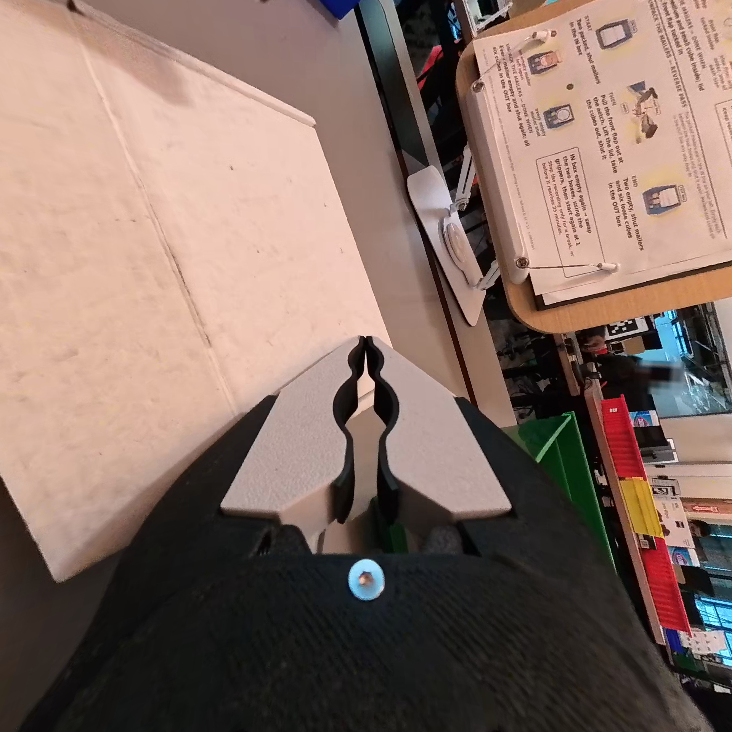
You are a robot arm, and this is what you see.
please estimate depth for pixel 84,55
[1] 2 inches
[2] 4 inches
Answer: [2] 4 inches
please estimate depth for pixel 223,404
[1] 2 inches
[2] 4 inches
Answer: [2] 4 inches
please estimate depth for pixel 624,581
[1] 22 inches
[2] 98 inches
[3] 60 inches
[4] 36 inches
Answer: [3] 60 inches
